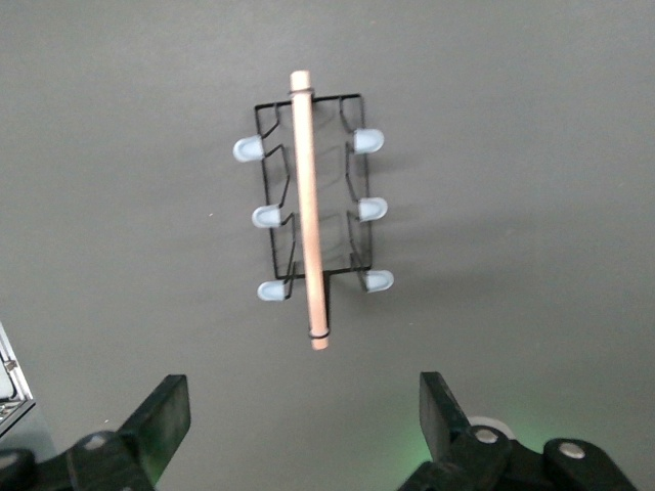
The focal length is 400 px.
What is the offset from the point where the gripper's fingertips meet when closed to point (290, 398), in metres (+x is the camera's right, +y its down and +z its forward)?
(-0.051, 0.164, 0.438)

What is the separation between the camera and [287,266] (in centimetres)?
54.5

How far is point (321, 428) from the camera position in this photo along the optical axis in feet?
2.027

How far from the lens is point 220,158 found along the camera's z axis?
50.3cm

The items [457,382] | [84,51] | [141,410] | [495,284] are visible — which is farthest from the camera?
[457,382]

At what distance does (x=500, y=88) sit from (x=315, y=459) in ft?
1.982

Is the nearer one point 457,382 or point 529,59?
point 529,59

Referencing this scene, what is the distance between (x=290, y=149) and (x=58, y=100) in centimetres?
28.7

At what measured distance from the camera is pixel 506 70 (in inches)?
18.82

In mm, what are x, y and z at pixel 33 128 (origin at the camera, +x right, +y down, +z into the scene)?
(-369, -151, 488)

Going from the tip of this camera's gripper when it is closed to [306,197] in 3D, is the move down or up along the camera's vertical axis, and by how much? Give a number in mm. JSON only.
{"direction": "up", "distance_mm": 107}

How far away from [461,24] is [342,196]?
24.7 centimetres

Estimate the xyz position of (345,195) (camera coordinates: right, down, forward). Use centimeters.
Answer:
(1.9, -7.1, 51.9)

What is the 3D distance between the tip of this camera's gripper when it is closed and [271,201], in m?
0.383

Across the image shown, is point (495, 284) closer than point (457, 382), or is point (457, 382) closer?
point (495, 284)

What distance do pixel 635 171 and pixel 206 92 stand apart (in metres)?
0.558

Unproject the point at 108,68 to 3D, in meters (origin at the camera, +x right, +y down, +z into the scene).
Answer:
(-0.265, -0.218, 0.470)

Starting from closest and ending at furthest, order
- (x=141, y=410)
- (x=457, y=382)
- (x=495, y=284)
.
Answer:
(x=141, y=410)
(x=495, y=284)
(x=457, y=382)

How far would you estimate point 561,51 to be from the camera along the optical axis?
0.473m

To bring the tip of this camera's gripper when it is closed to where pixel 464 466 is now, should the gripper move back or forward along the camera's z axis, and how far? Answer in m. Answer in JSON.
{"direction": "back", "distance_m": 0.074}

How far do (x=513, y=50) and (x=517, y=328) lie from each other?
0.373 metres

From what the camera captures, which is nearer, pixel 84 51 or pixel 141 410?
pixel 141 410

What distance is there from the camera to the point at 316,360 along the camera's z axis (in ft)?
1.920

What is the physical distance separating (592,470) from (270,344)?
51.6cm

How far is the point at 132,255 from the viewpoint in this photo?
53.6 centimetres

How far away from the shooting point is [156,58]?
0.469m

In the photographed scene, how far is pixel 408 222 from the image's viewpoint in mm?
530
